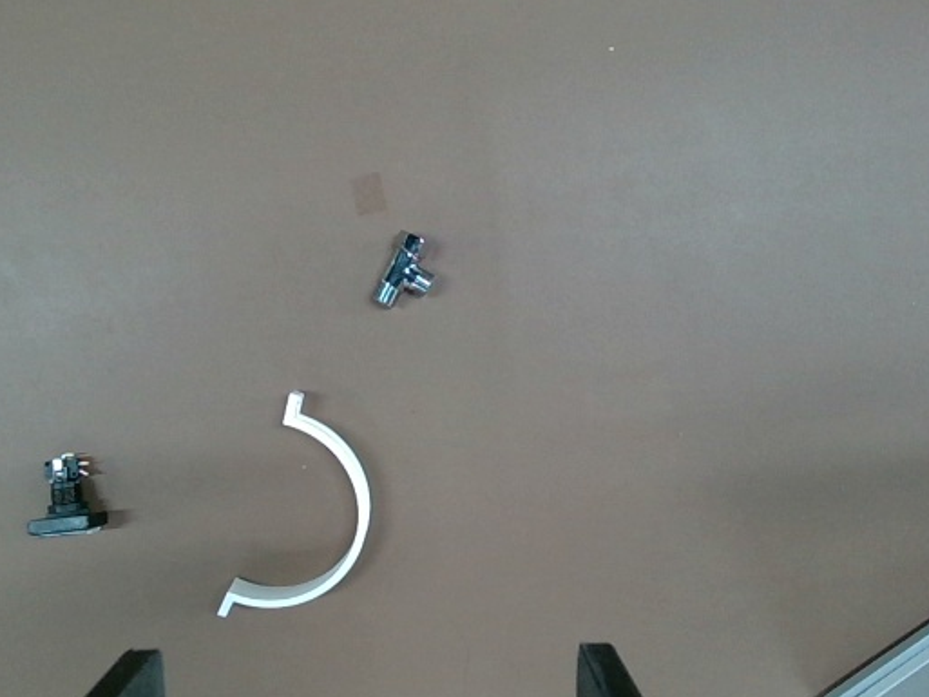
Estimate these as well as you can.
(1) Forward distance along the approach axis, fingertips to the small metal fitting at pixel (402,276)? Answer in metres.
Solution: Something like 0.39 metres.
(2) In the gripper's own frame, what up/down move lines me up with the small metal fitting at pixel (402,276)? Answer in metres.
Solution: Move the gripper 0.12 metres up.
